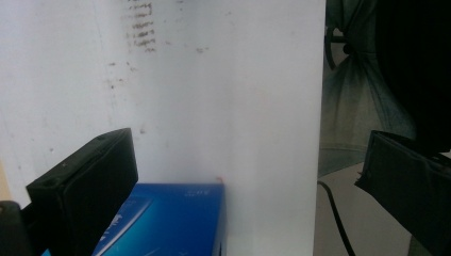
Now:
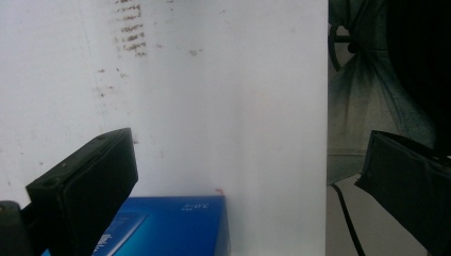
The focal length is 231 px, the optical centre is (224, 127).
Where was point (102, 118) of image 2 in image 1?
[111, 109]
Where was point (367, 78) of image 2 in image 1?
[357, 78]
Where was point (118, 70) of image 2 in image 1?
[128, 64]
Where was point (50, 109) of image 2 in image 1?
[61, 98]
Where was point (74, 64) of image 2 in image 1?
[86, 57]
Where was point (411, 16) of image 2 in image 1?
[398, 24]
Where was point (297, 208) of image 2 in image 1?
[289, 196]
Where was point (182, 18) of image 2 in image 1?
[190, 18]
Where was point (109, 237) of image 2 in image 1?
[119, 217]
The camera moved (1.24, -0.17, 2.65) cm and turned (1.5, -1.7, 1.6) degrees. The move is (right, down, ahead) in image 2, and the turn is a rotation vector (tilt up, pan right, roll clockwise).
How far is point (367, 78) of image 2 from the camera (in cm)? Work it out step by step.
Same point in image 1: (357, 78)
Lens distortion: small
Corrected for the turn = (357, 78) rotated by (-1.5, 1.7, -1.6) degrees = (364, 80)
Shift in x = 364 - 367 = -3 px, too small to triangulate
Depth by eye ~ 40.8 cm
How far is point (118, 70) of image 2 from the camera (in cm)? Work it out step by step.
Same point in image 1: (128, 64)
Lens distortion: small
Corrected for the turn = (128, 64) rotated by (-1.5, 1.7, -1.6) degrees = (135, 74)
Shift in x = 135 - 118 = 17 px
Pixels from centre = 135 - 224 = -89 px
Depth = (focal length * move right - pixels from centre * move ahead) / shift = (231 * 1.24 - (-89) * 2.65) / 17 = (286.44 - (-235.85)) / 17 = 522.29 / 17 = 30.7 cm
